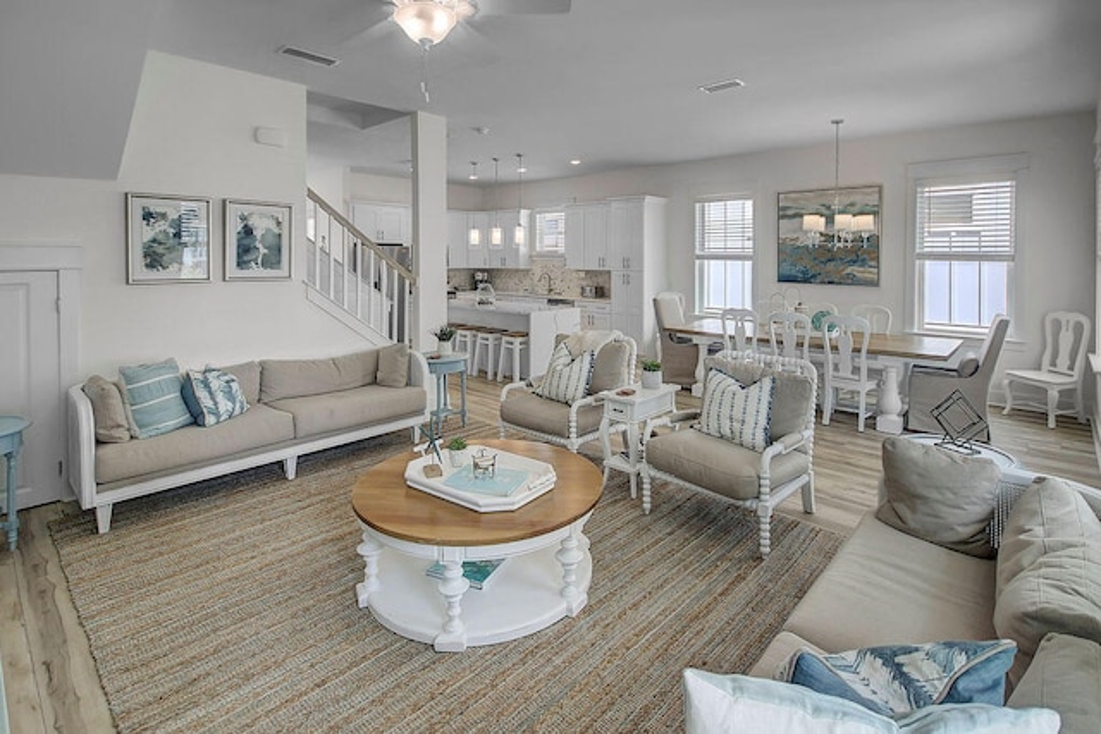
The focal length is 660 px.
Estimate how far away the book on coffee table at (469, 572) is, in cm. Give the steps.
Edges: (426, 568), (502, 565)
Actual span ≈ 32.7 cm
Apparent span = √((502 − 426)² + (568 − 565)²) = 76 px
Distance from the camera = focal length × actual span ÷ apparent span = 660 × 32.7 ÷ 76 = 284.0 cm
